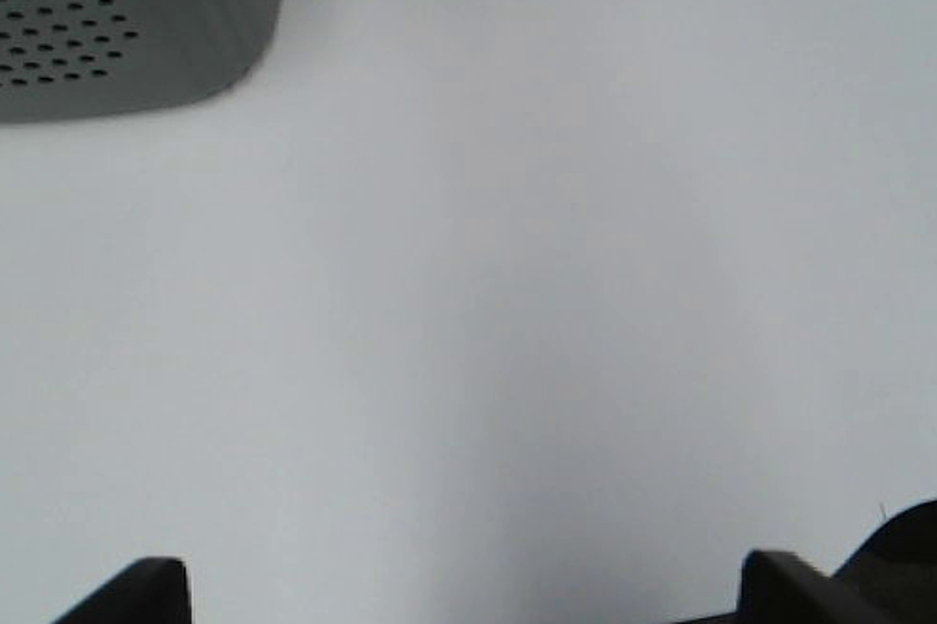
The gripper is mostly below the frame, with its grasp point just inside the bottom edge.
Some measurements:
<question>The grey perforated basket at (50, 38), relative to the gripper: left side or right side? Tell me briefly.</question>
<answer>That's left.</answer>
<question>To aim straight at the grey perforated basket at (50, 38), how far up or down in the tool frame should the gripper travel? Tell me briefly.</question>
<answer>It's 6.5 cm up.</answer>
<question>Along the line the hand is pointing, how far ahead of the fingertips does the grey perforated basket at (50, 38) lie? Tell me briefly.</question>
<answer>24.1 cm more.</answer>
